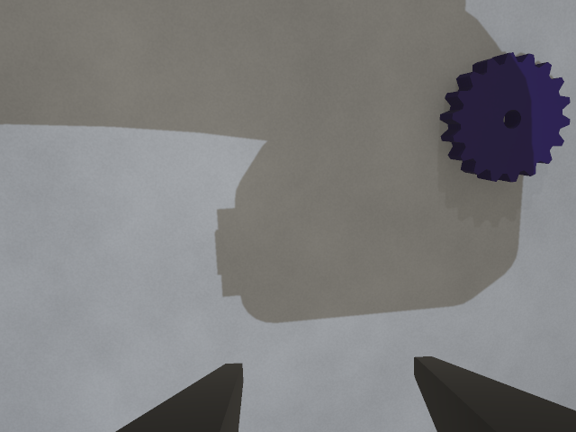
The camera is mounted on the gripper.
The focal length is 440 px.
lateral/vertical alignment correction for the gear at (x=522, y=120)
7.0 cm right, 6.3 cm up
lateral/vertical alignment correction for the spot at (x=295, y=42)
0.7 cm left, 8.7 cm up
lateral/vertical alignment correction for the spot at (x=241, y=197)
2.5 cm left, 3.7 cm up
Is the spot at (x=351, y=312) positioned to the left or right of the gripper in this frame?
right
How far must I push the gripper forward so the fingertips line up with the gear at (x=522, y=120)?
approx. 5.0 cm
